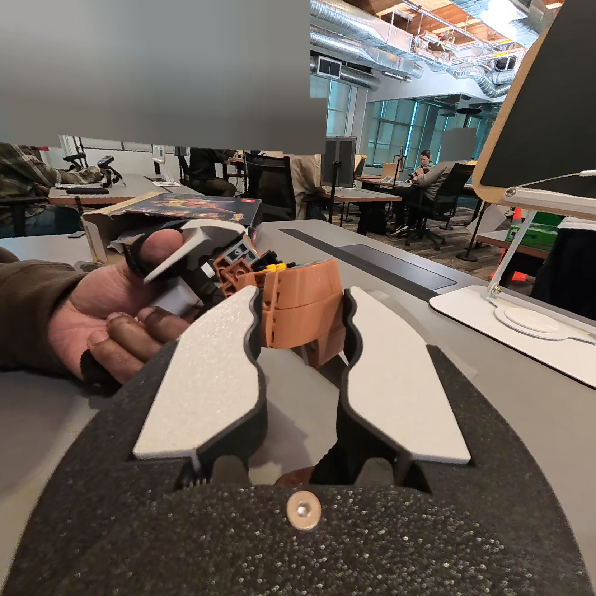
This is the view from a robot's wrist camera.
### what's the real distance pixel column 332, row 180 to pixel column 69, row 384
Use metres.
I get 2.041 metres.

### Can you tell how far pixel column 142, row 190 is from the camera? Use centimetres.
Looks like 181.8 centimetres.

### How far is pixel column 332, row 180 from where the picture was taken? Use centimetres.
Maybe 203.2 centimetres.

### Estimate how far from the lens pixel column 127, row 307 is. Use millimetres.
Around 232 millimetres.

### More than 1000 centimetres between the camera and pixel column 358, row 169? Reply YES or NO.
NO

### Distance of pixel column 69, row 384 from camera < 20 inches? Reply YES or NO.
YES

